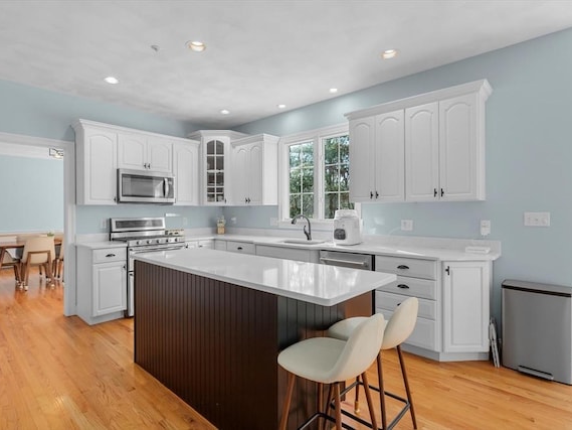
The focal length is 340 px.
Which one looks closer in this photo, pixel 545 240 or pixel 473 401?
pixel 473 401

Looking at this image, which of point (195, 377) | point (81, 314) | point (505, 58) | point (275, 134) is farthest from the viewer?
point (275, 134)

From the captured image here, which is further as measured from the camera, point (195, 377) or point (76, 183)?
point (76, 183)

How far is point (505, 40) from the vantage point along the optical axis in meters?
2.92

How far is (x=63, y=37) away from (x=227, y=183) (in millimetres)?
2728

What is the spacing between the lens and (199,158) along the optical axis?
5006 millimetres

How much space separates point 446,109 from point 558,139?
86 centimetres

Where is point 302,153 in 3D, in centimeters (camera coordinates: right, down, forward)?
(21, -84, 465)

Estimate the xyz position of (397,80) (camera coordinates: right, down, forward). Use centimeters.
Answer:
(118, -143, 366)

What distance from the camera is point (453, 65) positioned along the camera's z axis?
3.31 m

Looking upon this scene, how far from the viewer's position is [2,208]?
7202 mm

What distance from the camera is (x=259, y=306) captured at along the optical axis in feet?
5.76

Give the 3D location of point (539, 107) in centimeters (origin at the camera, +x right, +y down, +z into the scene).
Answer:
(208, -89, 289)

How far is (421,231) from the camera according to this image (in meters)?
3.53

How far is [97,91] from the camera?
3846mm

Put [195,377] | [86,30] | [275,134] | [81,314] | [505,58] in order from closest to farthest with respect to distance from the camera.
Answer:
[195,377], [86,30], [505,58], [81,314], [275,134]

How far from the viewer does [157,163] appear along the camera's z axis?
177 inches

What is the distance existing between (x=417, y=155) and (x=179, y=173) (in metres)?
3.14

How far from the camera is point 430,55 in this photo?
314cm

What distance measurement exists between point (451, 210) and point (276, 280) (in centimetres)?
231

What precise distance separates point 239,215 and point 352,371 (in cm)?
422

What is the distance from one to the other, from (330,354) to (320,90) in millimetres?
3153

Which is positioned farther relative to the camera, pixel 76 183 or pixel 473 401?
pixel 76 183
